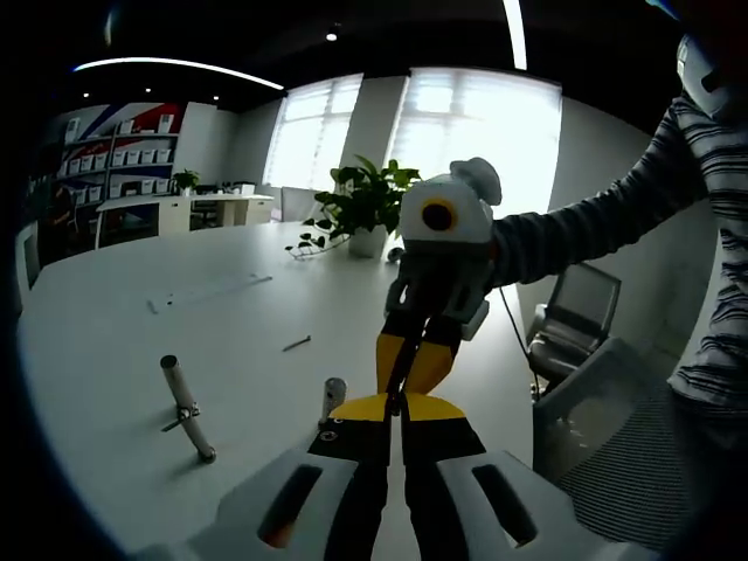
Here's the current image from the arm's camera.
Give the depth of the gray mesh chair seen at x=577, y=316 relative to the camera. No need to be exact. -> 48 inches
